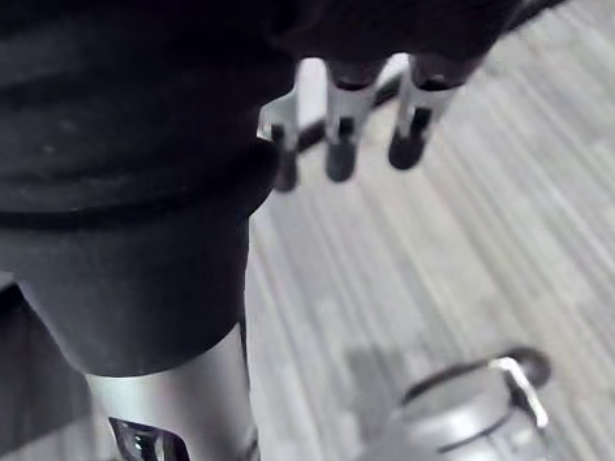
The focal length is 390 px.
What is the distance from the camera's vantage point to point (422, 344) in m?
0.633

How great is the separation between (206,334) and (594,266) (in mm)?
686

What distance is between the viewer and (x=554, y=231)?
0.628 meters

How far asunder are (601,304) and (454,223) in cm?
23.8

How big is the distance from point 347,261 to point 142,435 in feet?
2.118

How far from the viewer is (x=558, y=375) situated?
55.9 centimetres

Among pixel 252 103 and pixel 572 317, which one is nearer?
pixel 252 103

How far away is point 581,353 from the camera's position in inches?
22.11

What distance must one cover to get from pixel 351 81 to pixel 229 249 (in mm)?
90

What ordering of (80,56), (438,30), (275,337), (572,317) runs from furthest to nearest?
(275,337)
(572,317)
(438,30)
(80,56)

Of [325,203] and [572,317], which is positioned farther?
[325,203]

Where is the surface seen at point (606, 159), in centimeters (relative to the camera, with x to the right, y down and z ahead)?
(48.9, -11.6, 63.8)

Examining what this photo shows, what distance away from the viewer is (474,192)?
2.270 feet

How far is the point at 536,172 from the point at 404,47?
690 mm

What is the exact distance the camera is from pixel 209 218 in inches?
2.66

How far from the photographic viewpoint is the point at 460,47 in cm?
9.2

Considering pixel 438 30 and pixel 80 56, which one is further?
pixel 438 30

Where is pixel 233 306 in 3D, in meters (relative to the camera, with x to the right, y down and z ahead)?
(-0.016, 0.017, 0.086)

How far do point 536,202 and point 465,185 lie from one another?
0.114 m

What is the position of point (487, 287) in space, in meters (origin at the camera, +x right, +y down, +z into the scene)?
(0.290, 0.091, 0.632)

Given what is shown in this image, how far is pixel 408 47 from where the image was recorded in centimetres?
9.0

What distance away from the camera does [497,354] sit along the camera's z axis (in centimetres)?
59.7

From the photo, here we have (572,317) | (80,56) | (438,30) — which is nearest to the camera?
(80,56)
